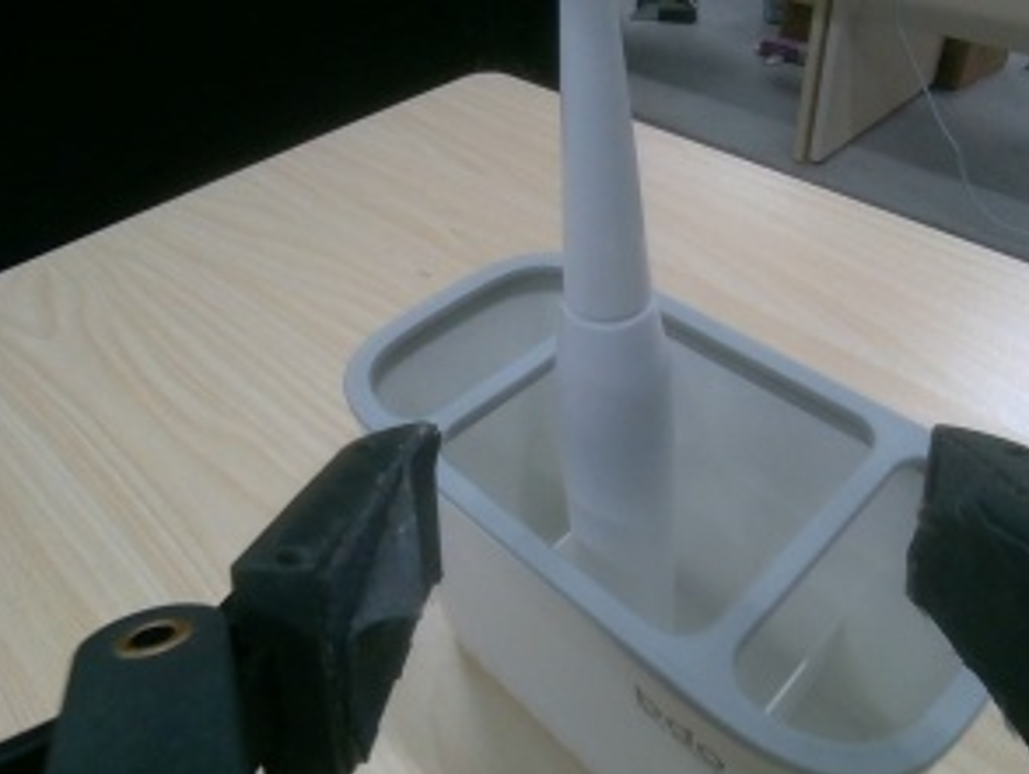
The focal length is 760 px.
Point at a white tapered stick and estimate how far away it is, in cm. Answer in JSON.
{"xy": [610, 351], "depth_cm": 13.1}
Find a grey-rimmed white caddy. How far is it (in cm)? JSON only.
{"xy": [691, 737], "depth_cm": 13.2}
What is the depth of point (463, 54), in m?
0.750
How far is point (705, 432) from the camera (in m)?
0.201
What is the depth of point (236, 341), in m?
0.362
